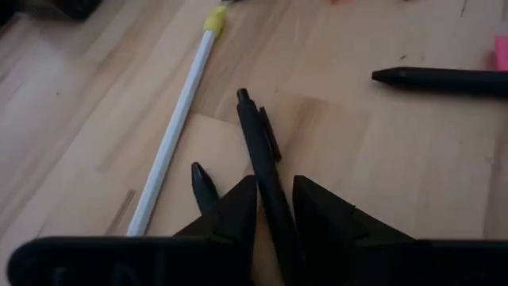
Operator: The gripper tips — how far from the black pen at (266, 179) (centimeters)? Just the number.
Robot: 0.7
